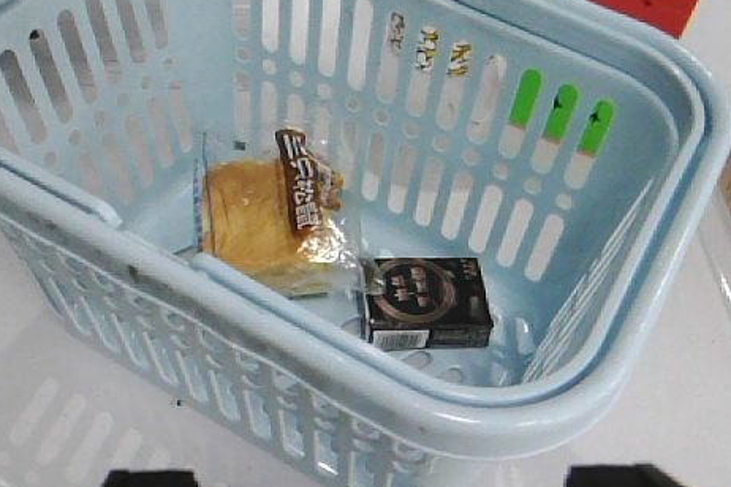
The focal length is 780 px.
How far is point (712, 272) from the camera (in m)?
0.52
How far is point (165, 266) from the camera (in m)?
0.25
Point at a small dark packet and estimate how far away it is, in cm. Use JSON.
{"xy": [427, 302], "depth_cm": 44.0}
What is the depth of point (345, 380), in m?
0.24
